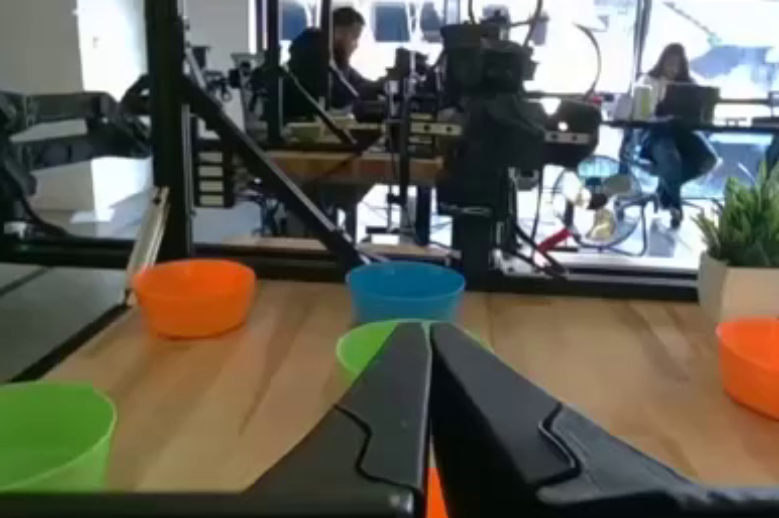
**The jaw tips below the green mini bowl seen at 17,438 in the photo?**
No.

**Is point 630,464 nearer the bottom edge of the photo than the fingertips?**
Yes.

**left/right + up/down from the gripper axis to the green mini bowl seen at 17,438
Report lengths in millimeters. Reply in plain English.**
245 millimetres to the left and 206 millimetres down to line up with the green mini bowl seen at 17,438.

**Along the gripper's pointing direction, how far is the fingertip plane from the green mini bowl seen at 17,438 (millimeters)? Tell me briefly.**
Roughly 252 millimetres ahead of the tips.

